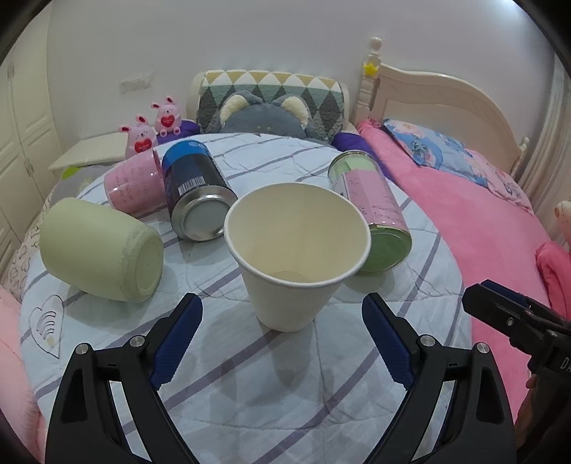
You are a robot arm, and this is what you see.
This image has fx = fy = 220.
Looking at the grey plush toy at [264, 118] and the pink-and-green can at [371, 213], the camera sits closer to the pink-and-green can.
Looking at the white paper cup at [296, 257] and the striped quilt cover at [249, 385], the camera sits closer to the striped quilt cover.
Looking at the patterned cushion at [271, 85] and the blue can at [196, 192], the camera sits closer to the blue can.
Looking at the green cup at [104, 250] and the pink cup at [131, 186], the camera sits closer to the green cup.
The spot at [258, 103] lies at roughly 77.1 cm from the camera.
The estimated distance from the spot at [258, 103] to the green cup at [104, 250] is 85.2 cm.
